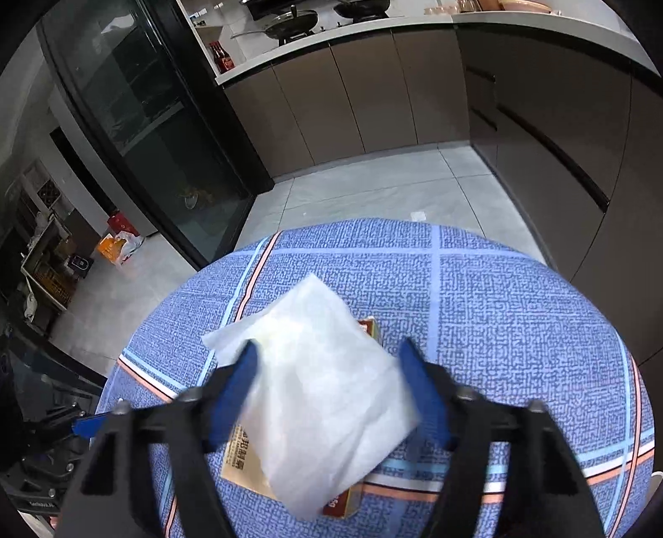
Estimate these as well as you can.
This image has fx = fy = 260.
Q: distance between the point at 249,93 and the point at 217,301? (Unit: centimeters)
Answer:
136.6
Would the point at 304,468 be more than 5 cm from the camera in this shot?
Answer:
Yes.
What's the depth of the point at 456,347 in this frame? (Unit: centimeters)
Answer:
14.2
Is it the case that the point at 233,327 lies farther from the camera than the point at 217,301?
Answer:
No.
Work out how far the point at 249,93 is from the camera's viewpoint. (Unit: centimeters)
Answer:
111.6
